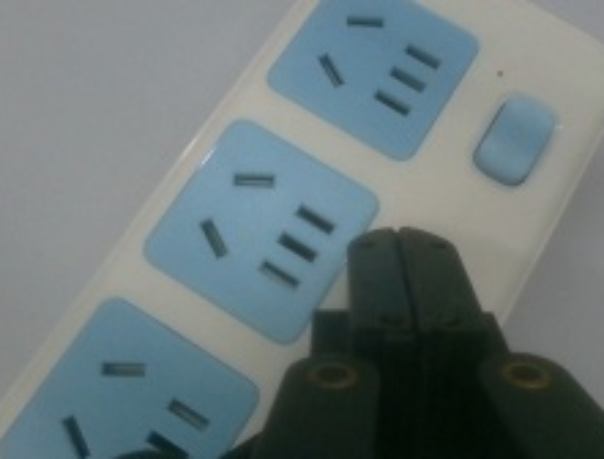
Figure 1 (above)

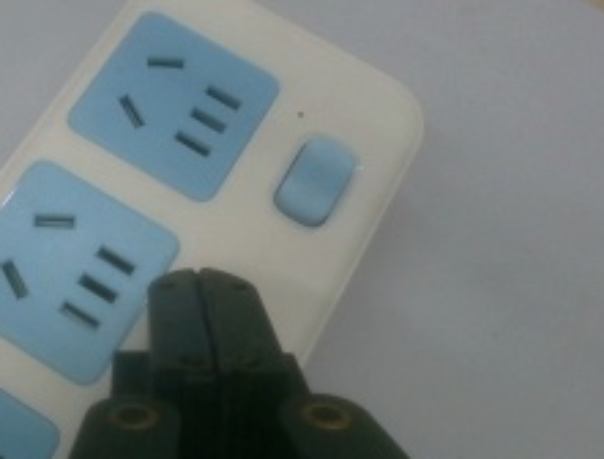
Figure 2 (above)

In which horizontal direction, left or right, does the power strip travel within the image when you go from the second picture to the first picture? right
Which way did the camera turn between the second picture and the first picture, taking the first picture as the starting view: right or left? right
